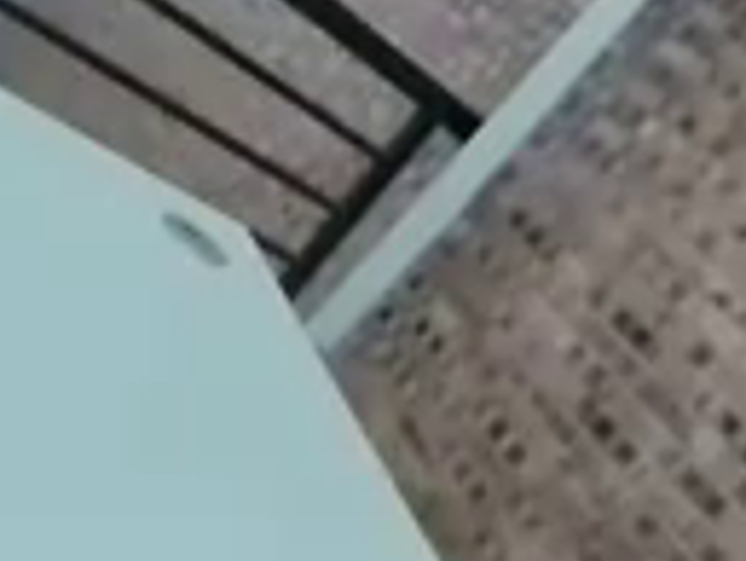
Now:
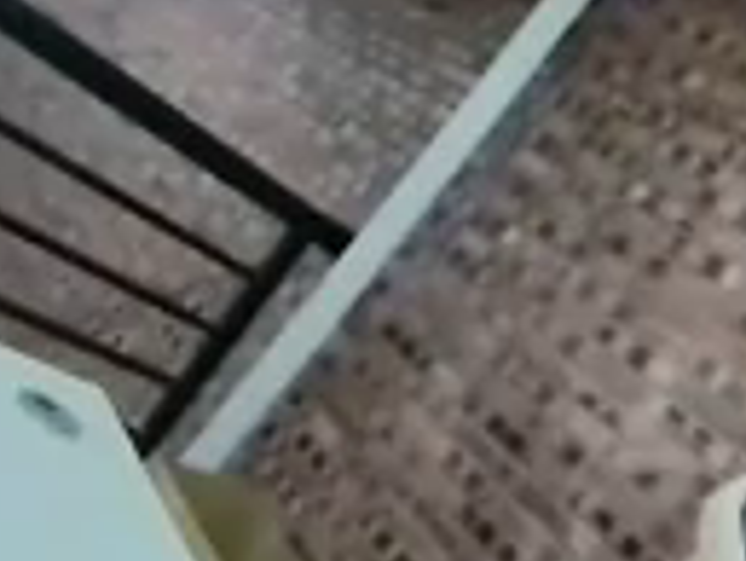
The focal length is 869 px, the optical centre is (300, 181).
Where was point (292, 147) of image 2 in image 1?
[422, 29]
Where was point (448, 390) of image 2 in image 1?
[574, 281]
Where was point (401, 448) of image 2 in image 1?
[522, 337]
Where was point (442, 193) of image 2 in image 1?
[578, 81]
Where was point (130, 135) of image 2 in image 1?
[263, 7]
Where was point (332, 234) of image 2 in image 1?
[461, 117]
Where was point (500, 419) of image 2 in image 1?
[627, 314]
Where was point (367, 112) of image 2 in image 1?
out of view
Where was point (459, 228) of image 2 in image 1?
[594, 117]
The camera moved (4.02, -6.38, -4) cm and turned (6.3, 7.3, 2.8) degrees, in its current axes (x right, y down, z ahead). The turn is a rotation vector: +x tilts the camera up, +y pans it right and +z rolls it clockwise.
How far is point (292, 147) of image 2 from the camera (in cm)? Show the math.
Same point in image 1: (422, 29)
Lens distortion: small
Without the rotation = (422, 29) rotated by (-6.3, -7.3, -2.8) degrees = (304, 124)
Shift in y = 124 - 147 = -23 px
Pixels from centre = 124 - 181 = -57 px
Depth = (focal length × move down - pixels from centre × move ahead) / shift = (869 × (-6.38) - (-57) × (-4)) / (-23) = (-5544.22 - 228) / (-23) = -5772.22 / (-23) = 251.0 cm
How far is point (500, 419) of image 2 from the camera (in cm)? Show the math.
Same point in image 1: (627, 314)
Lens distortion: too large to triangulate
Depth by eye ≈ 166.6 cm
